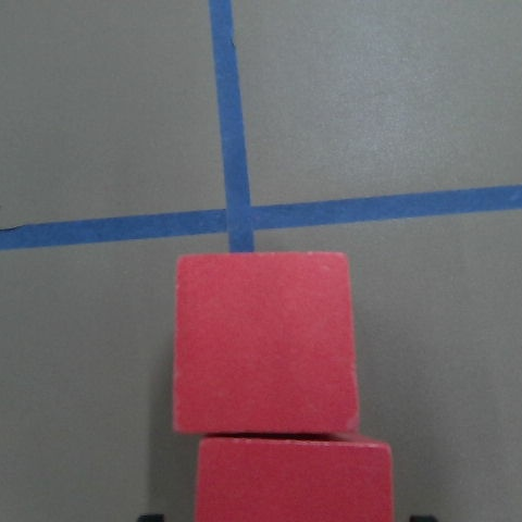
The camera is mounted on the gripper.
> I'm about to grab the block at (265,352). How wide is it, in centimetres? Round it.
5cm
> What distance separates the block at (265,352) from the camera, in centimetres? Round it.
14cm
